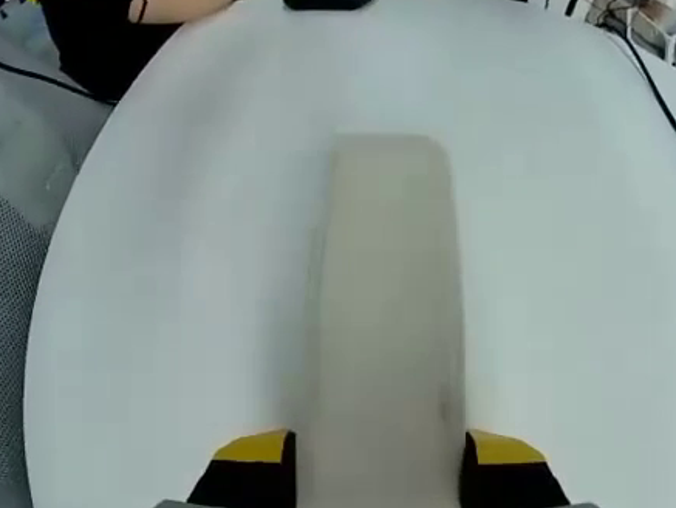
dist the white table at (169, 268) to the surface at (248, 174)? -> about 6.7 centimeters
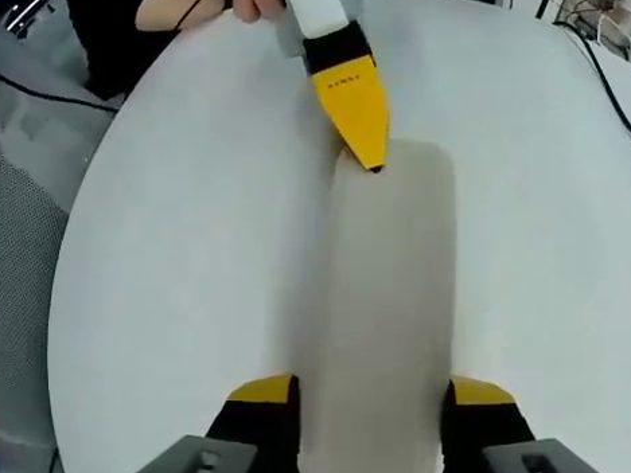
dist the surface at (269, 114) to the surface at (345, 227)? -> about 12.2 centimeters
